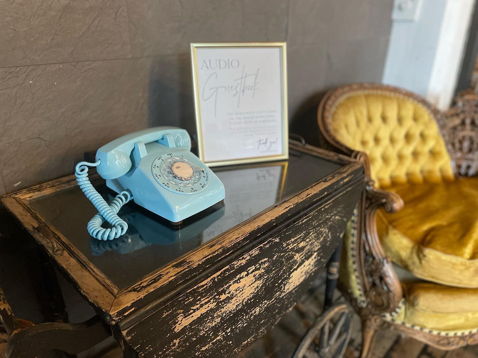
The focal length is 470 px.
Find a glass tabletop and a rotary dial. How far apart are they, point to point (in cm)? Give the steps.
Glass tabletop: at (164, 236), depth: about 79.7 cm
Rotary dial: at (180, 173), depth: about 85.6 cm
Offset in the image plane: about 10.9 cm
Depth offset = 85.6 - 79.7 = 5.9 cm
Total distance = sqrt(offset in the image plane^2 + depth offset^2) = sqrt(10.9^2 + 5.9^2) = 12.4 cm
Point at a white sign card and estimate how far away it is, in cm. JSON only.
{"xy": [241, 101], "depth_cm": 109.4}
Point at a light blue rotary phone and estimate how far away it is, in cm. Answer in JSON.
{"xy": [149, 179], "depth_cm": 82.0}
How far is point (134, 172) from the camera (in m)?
0.841
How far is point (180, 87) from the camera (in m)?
1.150
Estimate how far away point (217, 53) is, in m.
1.040
